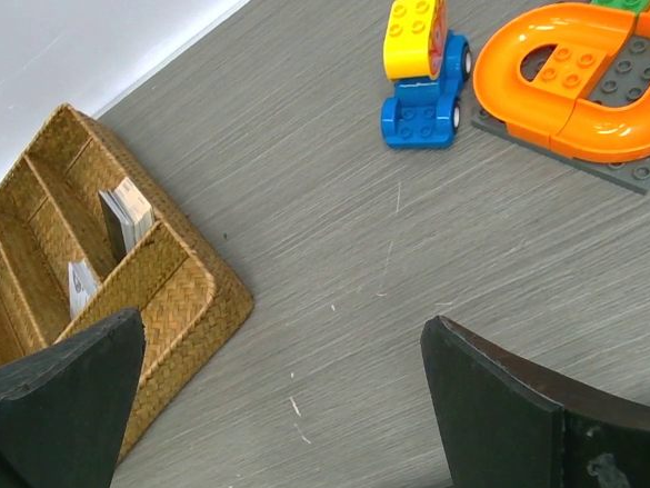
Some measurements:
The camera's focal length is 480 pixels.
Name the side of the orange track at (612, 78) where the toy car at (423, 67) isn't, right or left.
right

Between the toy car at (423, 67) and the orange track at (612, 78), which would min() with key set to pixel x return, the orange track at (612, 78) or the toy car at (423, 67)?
the toy car

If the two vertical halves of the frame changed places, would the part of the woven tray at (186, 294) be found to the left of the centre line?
no

